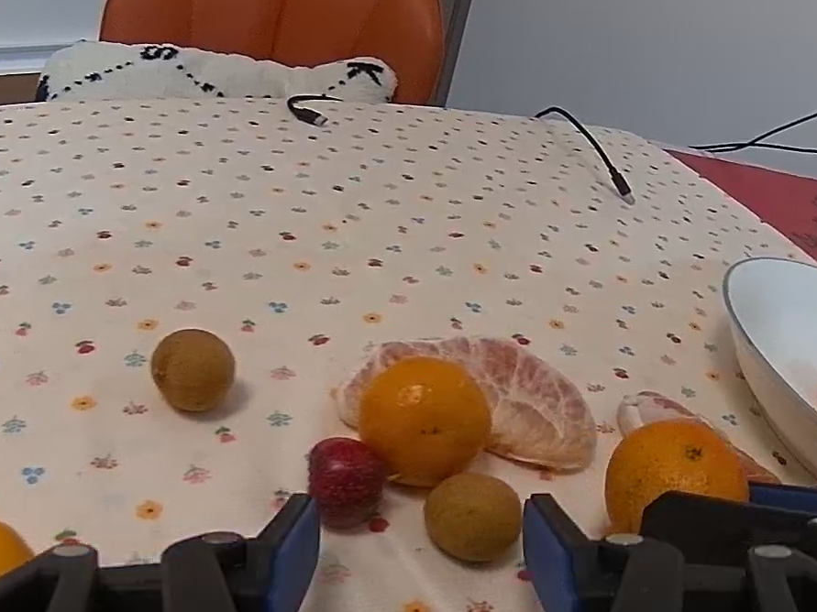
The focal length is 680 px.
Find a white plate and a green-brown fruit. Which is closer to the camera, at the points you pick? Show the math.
White plate: at (800, 320), depth ≈ 34.2 cm
Green-brown fruit: at (190, 361), depth ≈ 20.6 cm
Depths: 20.6 < 34.2
Closer: green-brown fruit
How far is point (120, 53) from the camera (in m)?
0.765
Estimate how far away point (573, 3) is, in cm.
140.0
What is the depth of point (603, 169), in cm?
54.2
